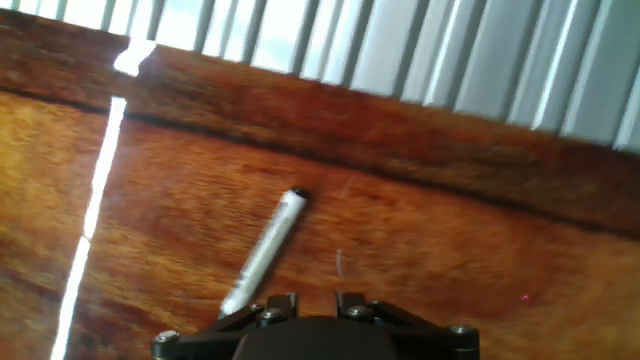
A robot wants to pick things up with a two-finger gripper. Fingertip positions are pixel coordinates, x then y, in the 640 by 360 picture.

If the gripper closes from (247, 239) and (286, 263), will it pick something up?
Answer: Yes

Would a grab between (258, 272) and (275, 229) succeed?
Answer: No

